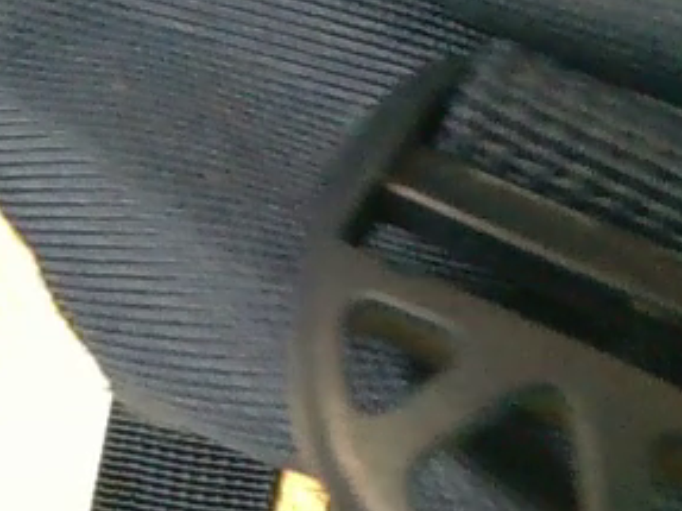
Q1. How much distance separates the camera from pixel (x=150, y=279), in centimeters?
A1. About 10.7 centimeters

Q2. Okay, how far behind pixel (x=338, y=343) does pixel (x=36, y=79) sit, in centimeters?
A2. About 4.2 centimeters

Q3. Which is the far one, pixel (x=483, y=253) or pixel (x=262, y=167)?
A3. Pixel (x=262, y=167)

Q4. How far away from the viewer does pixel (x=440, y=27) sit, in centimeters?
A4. About 10.1 centimeters

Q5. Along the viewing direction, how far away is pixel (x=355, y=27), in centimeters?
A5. About 10.3 centimeters

